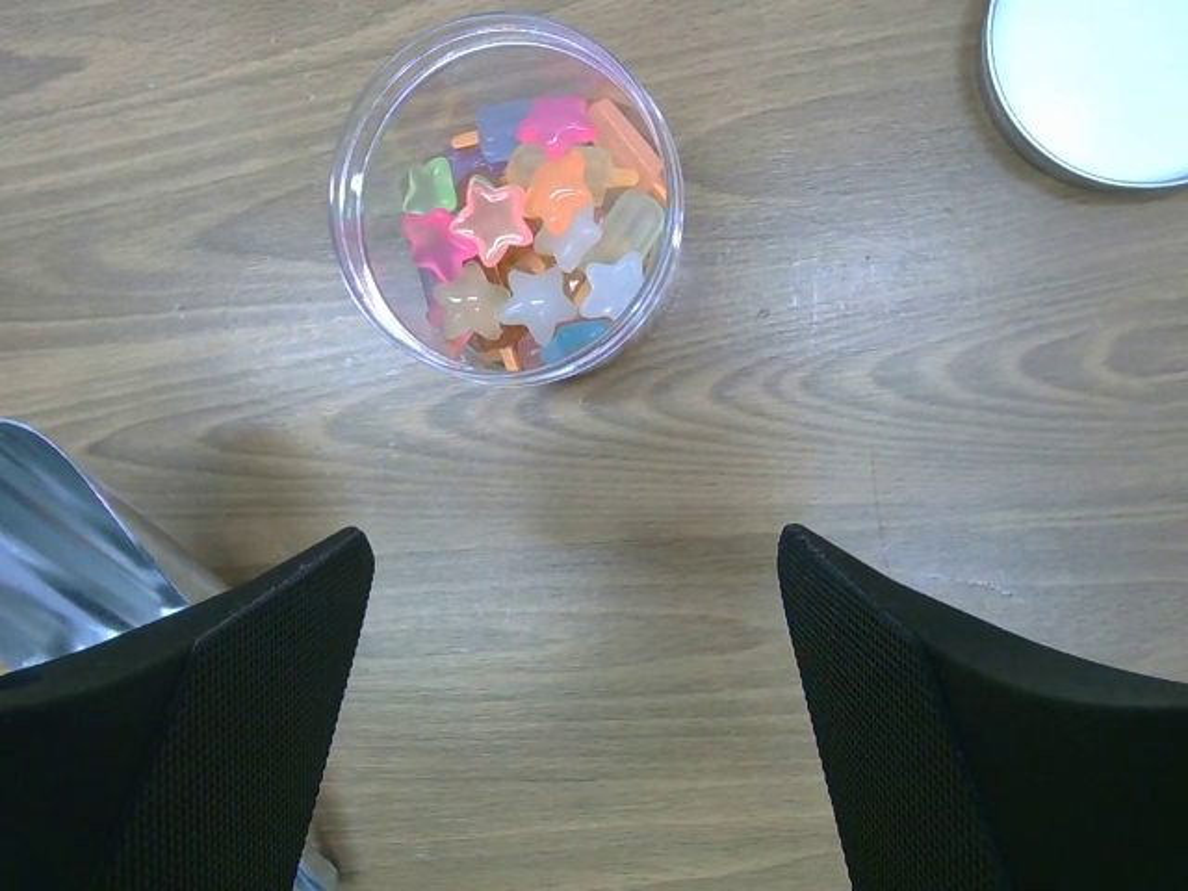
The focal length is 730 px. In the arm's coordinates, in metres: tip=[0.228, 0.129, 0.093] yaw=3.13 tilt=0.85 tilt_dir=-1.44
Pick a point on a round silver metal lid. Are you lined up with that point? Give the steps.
Round silver metal lid: at (1086, 75)
Going straight down, the gripper lands at: (620, 503)
Offset right in the picture ≈ 0.133 m
Offset up in the picture ≈ 0.119 m
Picture right, in the arm's axes = (cos(yaw), sin(yaw)) = (cos(3.13), sin(3.13)) = (-1.000, 0.012)
Picture up, in the arm's axes = (-sin(yaw), cos(yaw)) = (-0.012, -1.000)
Move = offset right * picture right + offset up * picture up = 0.133 * (-1.000, 0.012) + 0.119 * (-0.012, -1.000) = (-0.134, -0.117) m
New position = tip + move = (0.228, 0.129) + (-0.134, -0.117) = (0.094, 0.012) m
Length of the move = sqrt((-0.134)^2 + (-0.117)^2) = 0.178 m
Lined up (within 0.02 m)? 0.178 >= 0.02, so no
